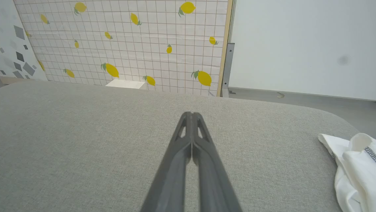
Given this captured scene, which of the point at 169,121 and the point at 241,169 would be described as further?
the point at 169,121

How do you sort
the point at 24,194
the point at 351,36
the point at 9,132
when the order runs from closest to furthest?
the point at 24,194 → the point at 9,132 → the point at 351,36

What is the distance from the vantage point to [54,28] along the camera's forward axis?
0.937 metres

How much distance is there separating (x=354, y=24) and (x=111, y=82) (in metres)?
1.417

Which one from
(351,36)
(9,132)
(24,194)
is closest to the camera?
(24,194)

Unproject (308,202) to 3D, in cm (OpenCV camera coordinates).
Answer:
(15.7, 12.6, 21.0)

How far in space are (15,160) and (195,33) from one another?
79.6 cm

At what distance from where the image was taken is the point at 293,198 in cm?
21.4

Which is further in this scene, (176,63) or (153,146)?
(176,63)

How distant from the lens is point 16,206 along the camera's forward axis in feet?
0.633

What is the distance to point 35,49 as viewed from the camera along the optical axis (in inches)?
41.32

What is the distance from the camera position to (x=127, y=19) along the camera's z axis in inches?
33.08

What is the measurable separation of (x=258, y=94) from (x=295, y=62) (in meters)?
0.299

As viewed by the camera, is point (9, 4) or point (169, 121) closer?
point (169, 121)

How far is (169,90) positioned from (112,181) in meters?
0.818

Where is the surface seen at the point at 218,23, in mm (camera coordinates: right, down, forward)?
(145, -400, 772)

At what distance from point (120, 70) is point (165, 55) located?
325 mm

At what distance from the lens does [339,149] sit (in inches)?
10.52

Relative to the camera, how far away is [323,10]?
31.67 inches

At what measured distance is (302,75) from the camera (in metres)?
1.002

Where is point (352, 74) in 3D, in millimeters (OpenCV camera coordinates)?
(983, -188, 941)

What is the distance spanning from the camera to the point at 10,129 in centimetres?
30.6

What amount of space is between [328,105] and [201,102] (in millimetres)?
1144
